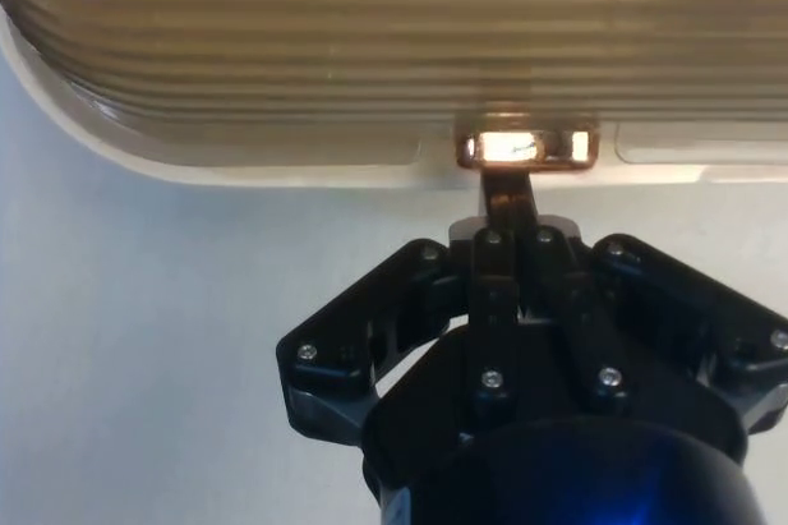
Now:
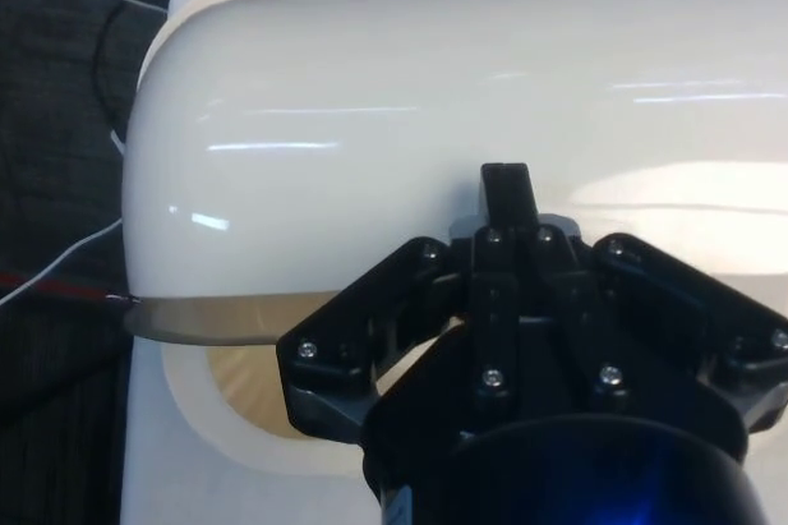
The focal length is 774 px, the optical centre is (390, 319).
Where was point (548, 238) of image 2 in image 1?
moved
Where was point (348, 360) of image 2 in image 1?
moved
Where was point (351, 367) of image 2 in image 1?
moved
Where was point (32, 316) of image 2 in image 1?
out of view
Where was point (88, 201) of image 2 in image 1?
out of view
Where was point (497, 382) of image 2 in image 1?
moved
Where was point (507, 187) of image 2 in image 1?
moved
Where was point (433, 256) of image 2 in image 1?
moved
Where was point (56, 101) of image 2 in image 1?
out of view
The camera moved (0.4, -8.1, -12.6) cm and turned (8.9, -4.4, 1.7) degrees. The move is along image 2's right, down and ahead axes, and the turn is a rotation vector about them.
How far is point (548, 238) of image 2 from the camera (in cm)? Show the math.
Same point in image 1: it moved, so can't triangulate
Depth: about 17.6 cm
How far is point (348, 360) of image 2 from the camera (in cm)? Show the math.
Same point in image 1: it moved, so can't triangulate
Depth: about 15.6 cm
